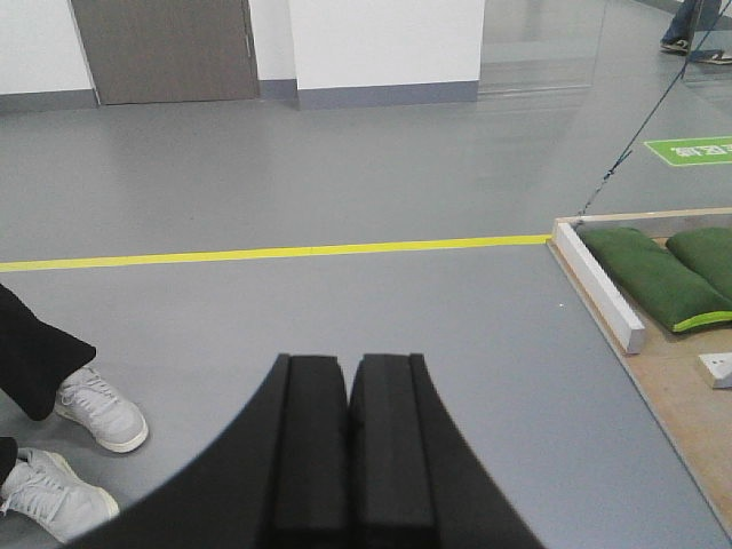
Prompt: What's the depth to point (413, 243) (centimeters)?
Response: 181 cm

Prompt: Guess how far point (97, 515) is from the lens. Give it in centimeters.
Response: 98 cm

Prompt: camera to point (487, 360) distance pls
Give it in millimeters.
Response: 1337 mm

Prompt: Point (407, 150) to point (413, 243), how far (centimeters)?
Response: 77 cm

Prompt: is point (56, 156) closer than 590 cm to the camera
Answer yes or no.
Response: Yes

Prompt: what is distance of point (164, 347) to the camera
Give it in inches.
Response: 57 in

